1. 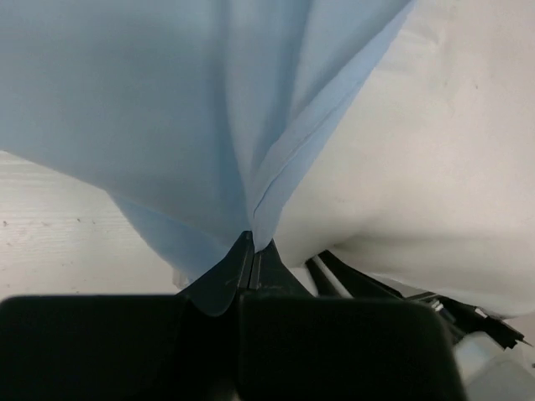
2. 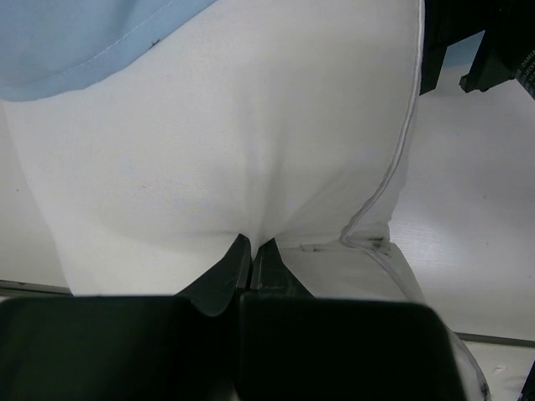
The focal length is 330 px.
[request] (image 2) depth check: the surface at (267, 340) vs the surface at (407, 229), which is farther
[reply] the surface at (407, 229)
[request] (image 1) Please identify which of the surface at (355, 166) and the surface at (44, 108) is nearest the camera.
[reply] the surface at (44, 108)
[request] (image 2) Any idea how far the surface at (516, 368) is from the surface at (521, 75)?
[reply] 458 millimeters
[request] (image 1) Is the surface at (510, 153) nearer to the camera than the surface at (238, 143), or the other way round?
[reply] the surface at (238, 143)
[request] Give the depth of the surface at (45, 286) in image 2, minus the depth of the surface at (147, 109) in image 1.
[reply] 198 millimeters
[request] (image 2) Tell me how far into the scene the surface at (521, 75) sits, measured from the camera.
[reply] 193 millimeters
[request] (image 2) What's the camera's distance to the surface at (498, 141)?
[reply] 375 millimeters
